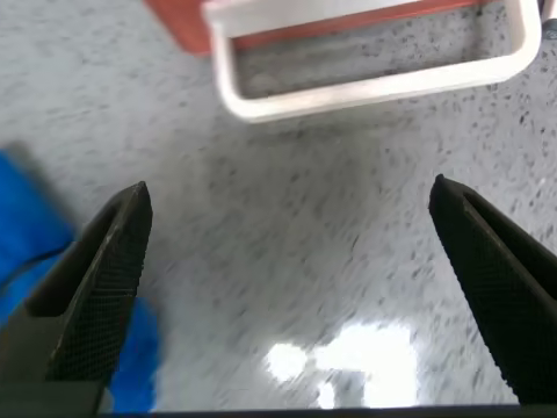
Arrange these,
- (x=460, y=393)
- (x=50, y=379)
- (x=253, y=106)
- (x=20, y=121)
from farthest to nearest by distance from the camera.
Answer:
(x=20, y=121) → (x=460, y=393) → (x=253, y=106) → (x=50, y=379)

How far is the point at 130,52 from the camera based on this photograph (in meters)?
0.234

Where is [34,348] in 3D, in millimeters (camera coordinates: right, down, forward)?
(-42, 24, 63)

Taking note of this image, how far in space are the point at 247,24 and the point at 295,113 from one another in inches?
1.91

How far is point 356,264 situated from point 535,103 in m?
0.134

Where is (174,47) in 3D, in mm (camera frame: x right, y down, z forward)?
(-65, -102, 232)

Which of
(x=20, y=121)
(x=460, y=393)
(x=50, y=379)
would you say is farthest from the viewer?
(x=20, y=121)

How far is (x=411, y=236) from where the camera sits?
0.218m

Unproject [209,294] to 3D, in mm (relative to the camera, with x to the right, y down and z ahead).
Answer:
(-42, 51, 225)

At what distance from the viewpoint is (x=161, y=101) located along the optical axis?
0.231m

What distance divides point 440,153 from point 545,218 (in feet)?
0.219

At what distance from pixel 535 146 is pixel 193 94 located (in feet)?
0.657

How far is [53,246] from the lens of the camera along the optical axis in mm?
204

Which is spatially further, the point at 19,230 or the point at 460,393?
the point at 460,393

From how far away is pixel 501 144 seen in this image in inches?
8.49

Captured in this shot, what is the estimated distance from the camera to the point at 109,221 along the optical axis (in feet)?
0.310

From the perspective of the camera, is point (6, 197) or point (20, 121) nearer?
point (6, 197)

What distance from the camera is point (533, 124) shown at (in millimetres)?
215

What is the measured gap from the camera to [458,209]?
4.19 inches

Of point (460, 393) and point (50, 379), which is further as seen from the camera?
point (460, 393)

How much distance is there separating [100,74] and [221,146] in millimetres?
93

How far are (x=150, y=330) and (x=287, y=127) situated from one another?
0.139 m

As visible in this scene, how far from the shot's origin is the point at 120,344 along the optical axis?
90 millimetres
